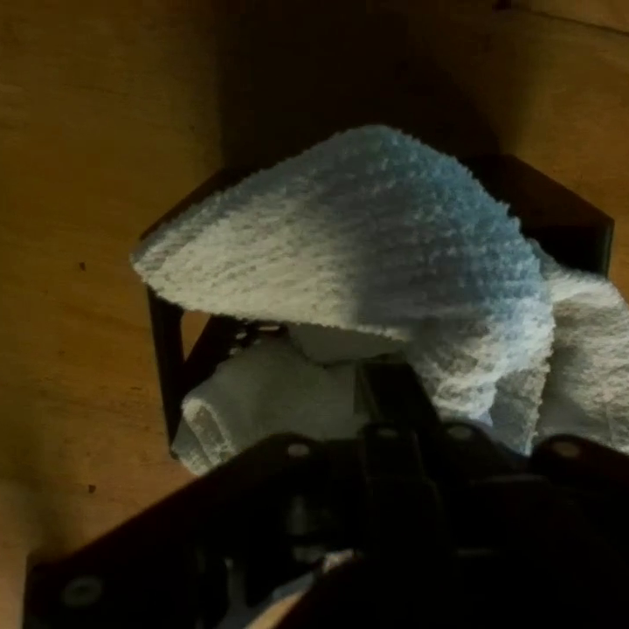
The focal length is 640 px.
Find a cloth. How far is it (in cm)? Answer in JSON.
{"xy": [359, 245], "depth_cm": 15.5}
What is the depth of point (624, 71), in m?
0.274
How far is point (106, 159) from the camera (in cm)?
31.7
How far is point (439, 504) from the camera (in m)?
0.098
